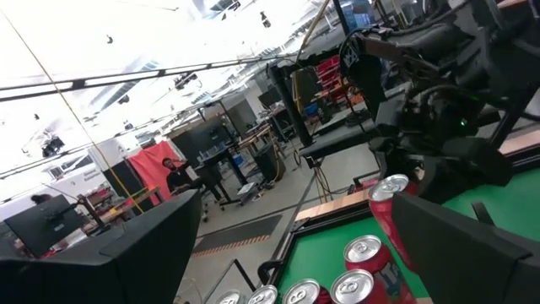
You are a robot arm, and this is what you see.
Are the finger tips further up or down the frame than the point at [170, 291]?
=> up
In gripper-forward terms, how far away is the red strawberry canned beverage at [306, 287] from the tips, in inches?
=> 7.1 inches
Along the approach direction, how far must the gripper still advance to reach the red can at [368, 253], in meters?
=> 0.195 meters
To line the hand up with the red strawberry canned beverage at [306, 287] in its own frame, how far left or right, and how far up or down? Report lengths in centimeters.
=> right 3.4 centimeters and down 23.0 centimeters
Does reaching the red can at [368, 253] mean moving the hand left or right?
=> right
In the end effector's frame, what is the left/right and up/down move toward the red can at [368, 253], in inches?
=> right 4.5 inches and down 7.4 inches
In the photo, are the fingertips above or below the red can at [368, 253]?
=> above
